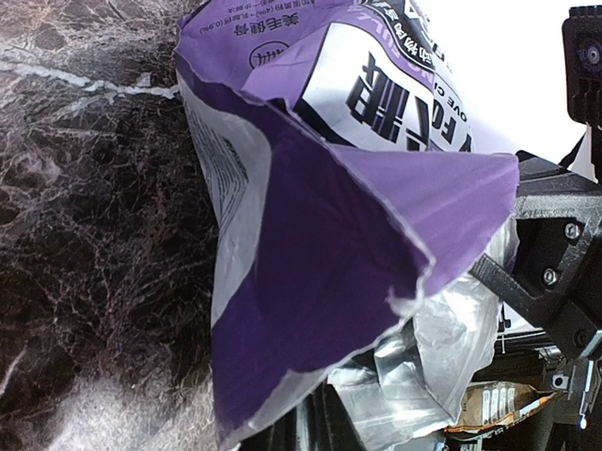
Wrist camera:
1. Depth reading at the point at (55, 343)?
The distance between the camera and the point at (55, 343) comes out to 0.096 m.
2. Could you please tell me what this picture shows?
It shows an opened purple and white plastic package beside a dark marbled surface, with black mechanical gripper parts at the right edge.
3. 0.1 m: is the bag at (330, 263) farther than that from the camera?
No.
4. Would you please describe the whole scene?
A crumpled, open package with printed Chinese characters fills the middle of the view, with clear, shiny plastic near its lower part. A dark brown marbled surface with pale veins lies to the left. Black mechanical parts with screws are on the right, and the area at the upper right is bright white.
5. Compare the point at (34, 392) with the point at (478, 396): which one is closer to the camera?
The nearer to the camera, of the point at (34, 392) and the point at (478, 396), is the point at (34, 392).
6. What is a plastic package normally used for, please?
It is normally used to hold and protect a product until it is needed.
